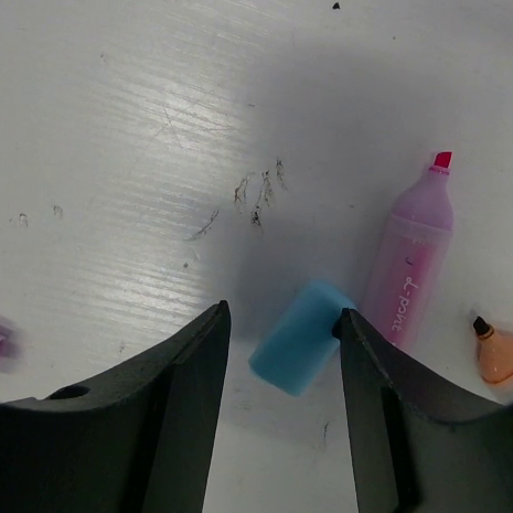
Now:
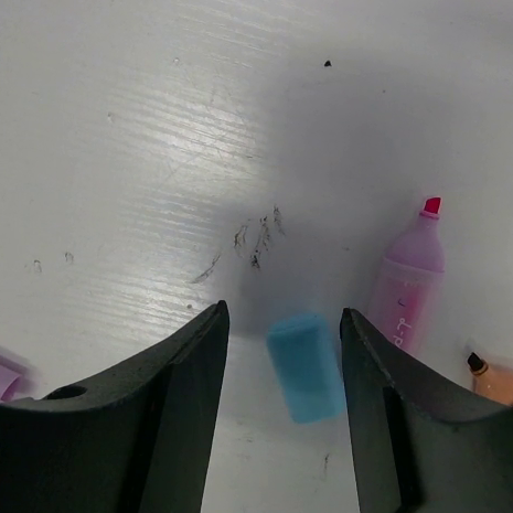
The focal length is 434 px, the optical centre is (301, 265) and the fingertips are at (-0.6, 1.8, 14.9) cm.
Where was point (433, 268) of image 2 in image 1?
[441, 225]
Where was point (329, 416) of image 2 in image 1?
[329, 381]
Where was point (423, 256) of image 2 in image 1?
[431, 213]
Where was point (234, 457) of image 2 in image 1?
[231, 426]
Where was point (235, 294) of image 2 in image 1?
[234, 253]
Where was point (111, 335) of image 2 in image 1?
[103, 296]
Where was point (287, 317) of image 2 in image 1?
[288, 278]
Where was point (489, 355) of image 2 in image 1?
[495, 320]
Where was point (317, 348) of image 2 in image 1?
[318, 313]
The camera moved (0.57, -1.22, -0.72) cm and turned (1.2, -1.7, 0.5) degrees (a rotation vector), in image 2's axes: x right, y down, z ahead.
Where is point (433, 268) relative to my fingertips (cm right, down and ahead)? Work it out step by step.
Match in image 1: (441, 225)
Lens distortion: small
Without the rotation = (441, 225) rotated by (-1.2, 1.7, -0.5) degrees = (455, 233)
Parallax in y = 233 - 268 = -35 px
Pixels from centre = 233 - 265 = -32 px
Depth = (focal length · move down - pixels from centre · move ahead) / parallax = (434 · (-1.22) - (-32) · (-0.72)) / (-35) = (-529.48 - 23.04) / (-35) = -552.52 / (-35) = 15.8 cm
Right of the camera = (x - centre x) · depth / focal length = (433 - 301) · 15.8 / 434 = 4.8 cm
Down from the camera = (y - centre y) · depth / focal length = (268 - 265) · 15.8 / 434 = 0.1 cm
Offset = (right, down, depth) - fingertips = (4.8, 0.1, 15.8) - (-0.6, 1.8, 14.9) = (5.4, -1.7, 0.9) cm
Would the fingertips close on that exact spot? no
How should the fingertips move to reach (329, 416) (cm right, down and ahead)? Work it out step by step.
Match in image 1: (329, 381)
Lens distortion: small
Without the rotation = (329, 381) rotated by (-1.2, 1.7, -0.5) degrees = (343, 391)
Parallax in y = 391 - 416 = -25 px
Pixels from centre = 391 - 265 = 126 px
Depth = (focal length · move down - pixels from centre · move ahead) / parallax = (434 · (-1.22) - 126 · (-0.72)) / (-25) = (-529.48 - (-90.72)) / (-25) = -438.76 / (-25) = 17.6 cm
Right of the camera = (x - centre x) · depth / focal length = (329 - 301) · 17.6 / 434 = 1.1 cm
Down from the camera = (y - centre y) · depth / focal length = (416 - 265) · 17.6 / 434 = 6.1 cm
Offset = (right, down, depth) - fingertips = (1.1, 6.1, 17.6) - (-0.6, 1.8, 14.9) = (1.7, 4.3, 2.7) cm
Would the fingertips close on that exact spot? no
